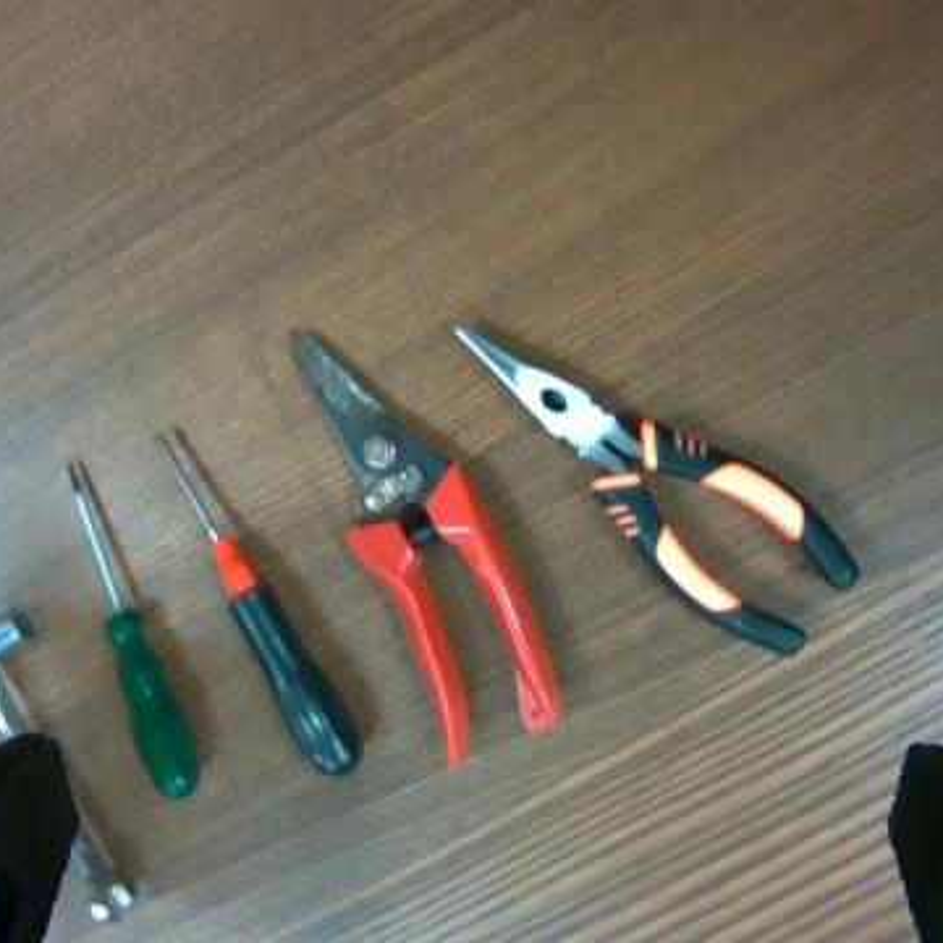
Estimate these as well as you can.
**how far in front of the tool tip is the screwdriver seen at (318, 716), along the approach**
About 170 mm.

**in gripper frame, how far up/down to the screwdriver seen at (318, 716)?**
Down by 138 mm.

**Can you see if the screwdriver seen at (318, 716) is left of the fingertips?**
Yes.

